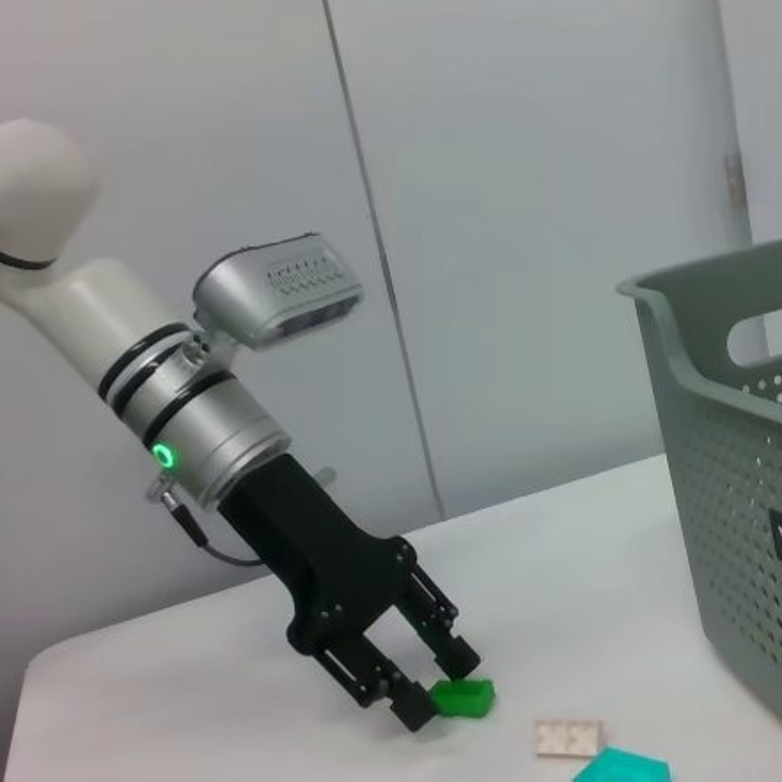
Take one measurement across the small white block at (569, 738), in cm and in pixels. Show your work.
Real size ≈ 3.2 cm
Opposite edges: (538, 738), (602, 738)
Size in pixels = 602 - 538 = 64 px
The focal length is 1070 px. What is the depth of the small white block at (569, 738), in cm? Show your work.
Depth = focal length * real size / size in pixels = 1070 * 3.2 / 64 = 53.5 cm
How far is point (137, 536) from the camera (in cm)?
81.8
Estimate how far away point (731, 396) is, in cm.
43.9
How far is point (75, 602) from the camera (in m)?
0.813
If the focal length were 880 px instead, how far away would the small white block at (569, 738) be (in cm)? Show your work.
Depth = focal length * real size / size in pixels = 880 * 3.2 / 64 = 44.0 cm
